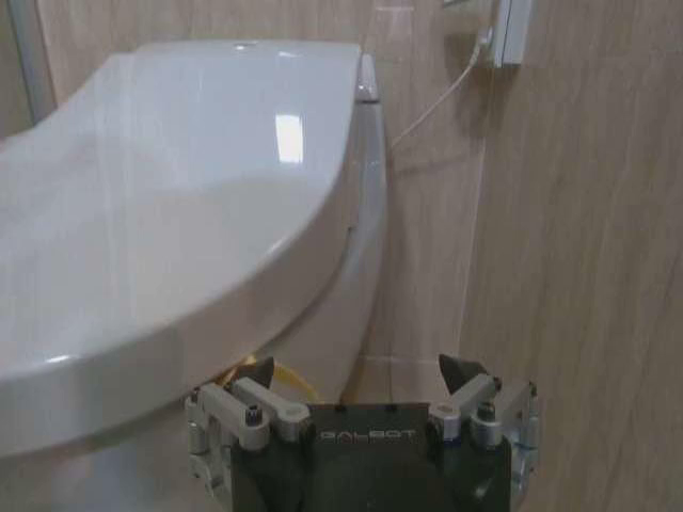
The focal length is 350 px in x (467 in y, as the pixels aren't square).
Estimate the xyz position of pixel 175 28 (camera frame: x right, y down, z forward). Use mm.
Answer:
(-358, -368, 735)

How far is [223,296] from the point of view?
0.699 feet

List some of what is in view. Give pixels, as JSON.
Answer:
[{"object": "lid", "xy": [159, 203]}]

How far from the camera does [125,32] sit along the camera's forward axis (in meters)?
0.733

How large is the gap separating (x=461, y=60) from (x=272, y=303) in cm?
60.8

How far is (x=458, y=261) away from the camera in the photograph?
770mm

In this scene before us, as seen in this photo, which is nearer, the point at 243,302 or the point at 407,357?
the point at 243,302

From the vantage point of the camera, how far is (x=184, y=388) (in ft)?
0.659

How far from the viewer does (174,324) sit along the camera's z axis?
192 mm

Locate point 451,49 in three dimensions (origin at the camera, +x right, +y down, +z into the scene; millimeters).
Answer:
(216, -311, 682)

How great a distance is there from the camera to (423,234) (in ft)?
2.511

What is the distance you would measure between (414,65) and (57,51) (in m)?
0.774

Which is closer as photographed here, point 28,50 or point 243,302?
point 243,302

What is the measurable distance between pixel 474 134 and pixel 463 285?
24.7 centimetres

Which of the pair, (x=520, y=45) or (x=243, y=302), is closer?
(x=243, y=302)

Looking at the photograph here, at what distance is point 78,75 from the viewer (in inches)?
30.77

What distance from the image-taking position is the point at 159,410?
196mm

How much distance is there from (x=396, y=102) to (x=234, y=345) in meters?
0.594
